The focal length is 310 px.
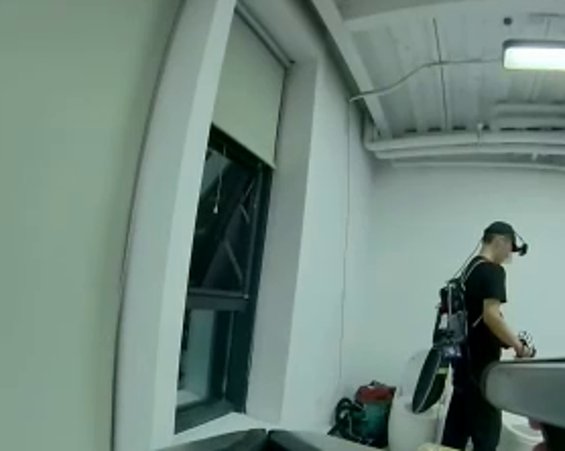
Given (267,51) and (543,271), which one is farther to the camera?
(543,271)

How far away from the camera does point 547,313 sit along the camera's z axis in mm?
2119

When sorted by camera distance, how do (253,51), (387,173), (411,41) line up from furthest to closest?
(387,173)
(411,41)
(253,51)

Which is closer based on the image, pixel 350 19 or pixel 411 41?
pixel 350 19

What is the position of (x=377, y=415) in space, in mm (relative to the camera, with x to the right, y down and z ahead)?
(819, 1571, 2195)

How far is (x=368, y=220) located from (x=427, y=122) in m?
1.171

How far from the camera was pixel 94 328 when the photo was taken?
0.794 metres

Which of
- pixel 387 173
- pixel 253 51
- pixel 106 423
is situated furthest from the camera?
pixel 387 173

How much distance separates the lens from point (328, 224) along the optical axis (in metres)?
1.963

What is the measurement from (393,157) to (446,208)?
2.249 ft

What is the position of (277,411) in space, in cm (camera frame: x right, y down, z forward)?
(-2.3, 98.7, 143.4)

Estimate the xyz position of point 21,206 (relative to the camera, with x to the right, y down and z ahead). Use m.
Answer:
(-0.666, -0.077, 0.649)

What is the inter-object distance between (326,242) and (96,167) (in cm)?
139.3

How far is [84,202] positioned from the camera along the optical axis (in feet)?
2.647

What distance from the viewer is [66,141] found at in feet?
2.509

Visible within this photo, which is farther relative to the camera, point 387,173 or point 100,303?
point 387,173

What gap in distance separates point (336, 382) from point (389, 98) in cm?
247.7

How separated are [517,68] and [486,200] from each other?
4.452 ft

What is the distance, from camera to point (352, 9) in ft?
5.583

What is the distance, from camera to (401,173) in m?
2.983

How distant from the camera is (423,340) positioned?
247.5 centimetres

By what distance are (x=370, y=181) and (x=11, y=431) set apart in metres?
3.039

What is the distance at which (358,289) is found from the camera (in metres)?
2.570
